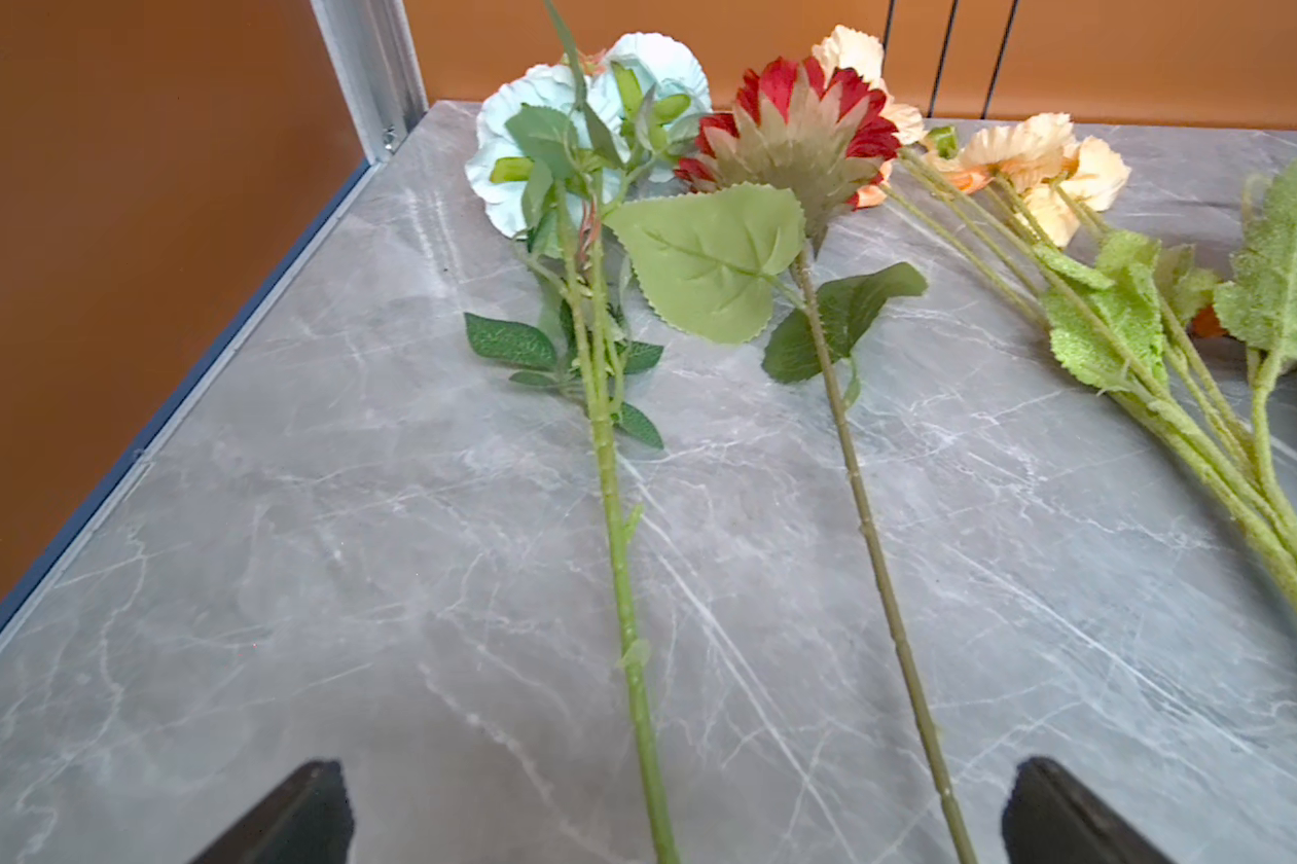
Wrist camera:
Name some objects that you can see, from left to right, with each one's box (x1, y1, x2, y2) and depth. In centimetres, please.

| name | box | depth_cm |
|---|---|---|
| white artificial flower | [465, 64, 621, 237] | 30.3 |
| white artificial flower | [601, 32, 712, 195] | 34.2 |
| red artificial flower | [676, 58, 899, 248] | 28.3 |
| white artificial flower | [813, 26, 927, 146] | 35.9 |

